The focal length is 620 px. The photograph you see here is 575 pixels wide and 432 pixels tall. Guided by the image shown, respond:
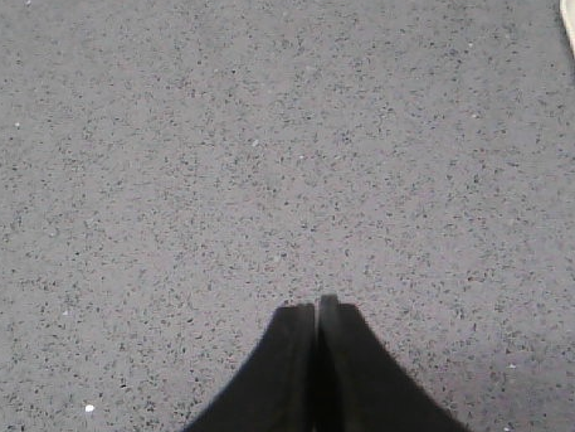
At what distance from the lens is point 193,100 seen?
44.7 cm

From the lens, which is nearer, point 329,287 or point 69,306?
point 329,287

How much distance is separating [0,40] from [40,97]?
0.287ft

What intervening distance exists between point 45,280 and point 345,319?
330 millimetres

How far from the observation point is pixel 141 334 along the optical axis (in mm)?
367

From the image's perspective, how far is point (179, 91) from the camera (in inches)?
17.88

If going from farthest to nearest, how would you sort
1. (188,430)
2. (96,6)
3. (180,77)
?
(96,6) → (180,77) → (188,430)

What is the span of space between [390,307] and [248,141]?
153 mm

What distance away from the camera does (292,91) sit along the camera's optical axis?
43.0cm

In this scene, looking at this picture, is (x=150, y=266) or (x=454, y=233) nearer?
(x=454, y=233)

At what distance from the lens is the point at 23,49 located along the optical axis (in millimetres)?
516

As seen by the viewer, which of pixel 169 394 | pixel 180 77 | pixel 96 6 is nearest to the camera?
pixel 169 394

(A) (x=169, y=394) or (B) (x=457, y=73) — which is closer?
(A) (x=169, y=394)

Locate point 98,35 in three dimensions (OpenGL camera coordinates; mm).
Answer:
(-151, 145, -503)

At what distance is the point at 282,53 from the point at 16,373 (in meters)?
0.272

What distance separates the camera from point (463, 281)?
336 mm

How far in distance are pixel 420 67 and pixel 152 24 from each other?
220 millimetres

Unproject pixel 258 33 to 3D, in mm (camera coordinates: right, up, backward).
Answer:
(-22, 138, -465)

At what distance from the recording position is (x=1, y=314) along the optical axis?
396mm

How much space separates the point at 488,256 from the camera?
0.340m

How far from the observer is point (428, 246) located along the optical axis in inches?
13.83

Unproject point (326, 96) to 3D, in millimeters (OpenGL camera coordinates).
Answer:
(27, 82, -422)

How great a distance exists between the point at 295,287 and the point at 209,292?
0.170ft
